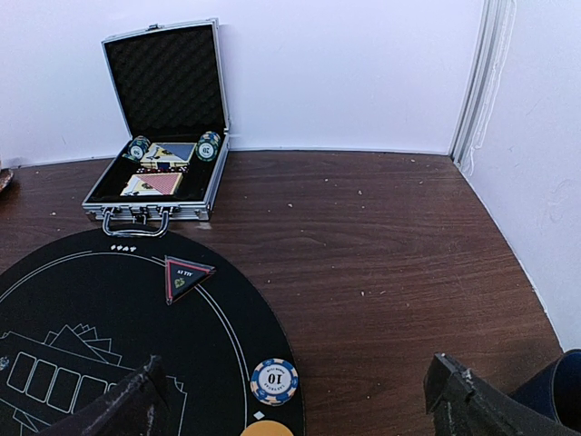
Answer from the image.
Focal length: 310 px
[request] From the camera, how far is the point at column 356, row 232? Answer in a sentence.
[reply] The point at column 356, row 232 sits 40.5 cm from the camera.
[request] Using depth, how far is the point at column 209, row 65 from the point at column 398, row 373? Answer in a sentence.
[reply] The real-world distance between the point at column 209, row 65 and the point at column 398, row 373 is approximately 50.0 cm.
[request] I'm trying to tell which is farther from the camera, the point at column 401, row 199 or the point at column 398, row 373. Answer in a sentence.
[reply] Out of the point at column 401, row 199 and the point at column 398, row 373, the one further from the camera is the point at column 401, row 199.
